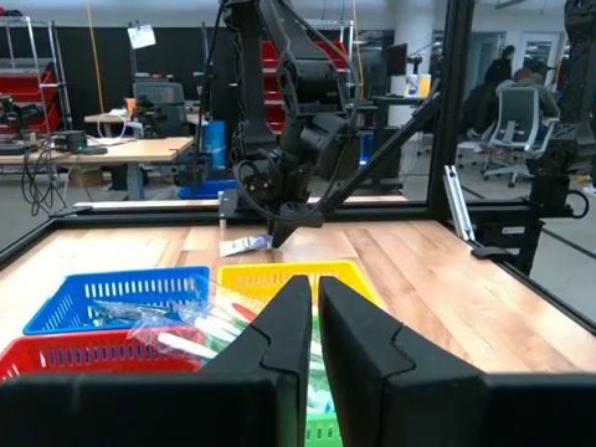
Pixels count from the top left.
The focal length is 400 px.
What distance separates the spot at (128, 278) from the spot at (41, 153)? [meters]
2.03 metres

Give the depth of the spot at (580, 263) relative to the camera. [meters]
2.71 metres

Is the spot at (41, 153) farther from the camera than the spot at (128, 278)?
yes

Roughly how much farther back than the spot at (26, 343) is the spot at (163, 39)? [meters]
2.97 metres

